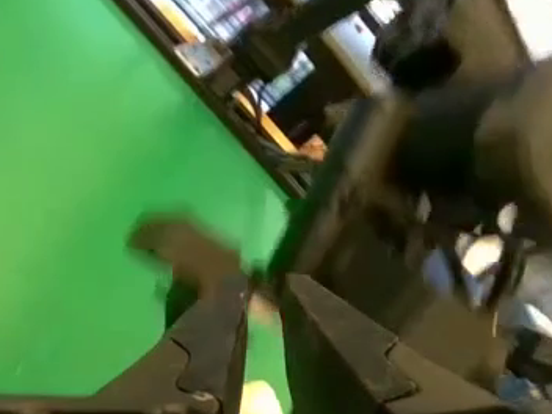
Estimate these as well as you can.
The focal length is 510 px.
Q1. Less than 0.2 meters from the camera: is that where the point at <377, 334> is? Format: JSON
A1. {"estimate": true}

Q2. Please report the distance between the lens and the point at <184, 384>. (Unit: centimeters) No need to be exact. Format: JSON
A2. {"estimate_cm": 6}

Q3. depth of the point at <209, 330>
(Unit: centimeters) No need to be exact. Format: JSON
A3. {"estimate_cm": 8}

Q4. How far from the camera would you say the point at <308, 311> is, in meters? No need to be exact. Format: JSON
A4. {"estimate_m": 0.09}

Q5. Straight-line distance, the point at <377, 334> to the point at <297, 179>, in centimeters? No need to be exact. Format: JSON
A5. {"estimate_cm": 69}

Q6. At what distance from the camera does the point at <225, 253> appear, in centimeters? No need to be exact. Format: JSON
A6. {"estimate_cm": 19}

